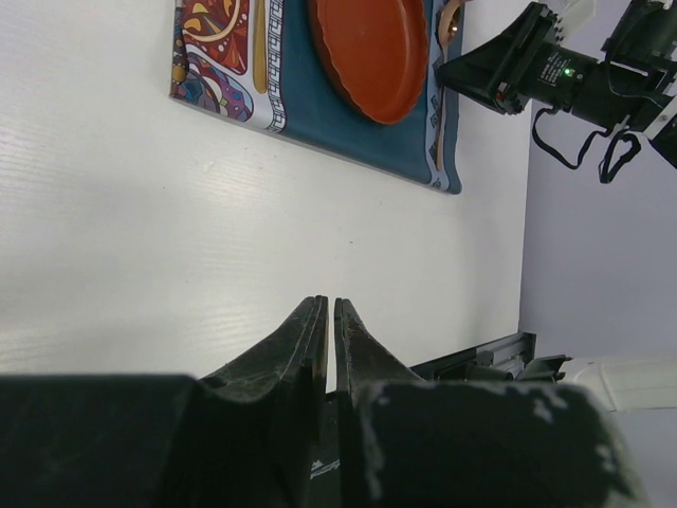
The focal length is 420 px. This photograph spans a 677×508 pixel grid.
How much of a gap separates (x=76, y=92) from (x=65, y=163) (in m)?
0.039

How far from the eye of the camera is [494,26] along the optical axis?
63.2cm

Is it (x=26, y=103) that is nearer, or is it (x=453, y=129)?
(x=26, y=103)

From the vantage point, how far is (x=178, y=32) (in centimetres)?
25.6

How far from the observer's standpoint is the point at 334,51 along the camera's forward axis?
363mm

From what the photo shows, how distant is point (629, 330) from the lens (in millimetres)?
721

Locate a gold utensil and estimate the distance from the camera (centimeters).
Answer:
(259,42), 30.0 centimeters

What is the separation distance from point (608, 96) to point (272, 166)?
13.46 inches

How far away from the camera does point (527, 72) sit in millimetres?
448

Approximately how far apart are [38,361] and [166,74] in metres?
0.181

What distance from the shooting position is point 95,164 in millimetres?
230

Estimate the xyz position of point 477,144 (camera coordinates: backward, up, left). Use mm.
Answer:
(-614, 169, -200)

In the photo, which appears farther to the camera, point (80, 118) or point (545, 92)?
point (545, 92)

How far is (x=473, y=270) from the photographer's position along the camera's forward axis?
0.631 metres

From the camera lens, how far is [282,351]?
9.2cm

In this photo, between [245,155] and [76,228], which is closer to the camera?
[76,228]

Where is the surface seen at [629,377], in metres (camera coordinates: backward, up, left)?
(-0.460, -0.134, -0.323)

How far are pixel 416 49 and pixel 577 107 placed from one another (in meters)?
0.180
